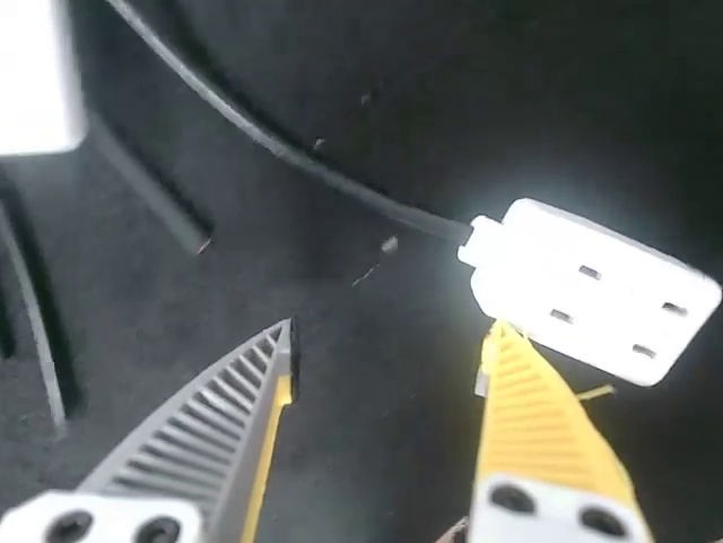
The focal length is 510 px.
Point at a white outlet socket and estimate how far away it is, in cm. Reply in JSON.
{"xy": [588, 299], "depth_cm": 12.5}
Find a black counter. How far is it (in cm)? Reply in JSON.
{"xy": [373, 68], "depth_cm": 12.2}
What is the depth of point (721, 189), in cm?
12.9
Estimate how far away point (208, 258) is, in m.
0.139
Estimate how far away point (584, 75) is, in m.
0.122
